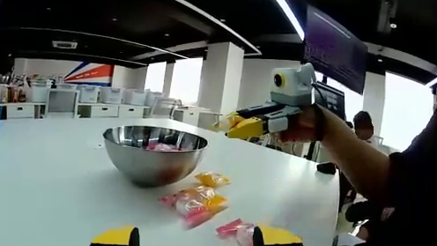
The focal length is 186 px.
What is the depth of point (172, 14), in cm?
325.9
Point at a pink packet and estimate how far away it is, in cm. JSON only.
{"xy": [236, 229], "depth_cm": 22.5}
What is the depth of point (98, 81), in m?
5.994
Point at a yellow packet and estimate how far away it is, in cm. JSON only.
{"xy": [211, 181], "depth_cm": 36.5}
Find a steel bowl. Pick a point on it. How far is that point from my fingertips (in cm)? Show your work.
Where the fingertips would meet: pixel (193, 211), depth ≈ 12.4 cm
Steel bowl: pixel (153, 155), depth ≈ 25.7 cm
Forward = object depth - fingertip depth = 25.7 - 12.4 = 13.3 cm
Right of the fingertips ≈ -5.8 cm
Down from the fingertips ≈ -2.9 cm
Straight-line distance = sqrt(forward^2 + right^2 + down^2) = sqrt(13.3^2 + (-5.8)^2 + (-2.9)^2) = 14.8 cm
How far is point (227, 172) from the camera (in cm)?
46.9
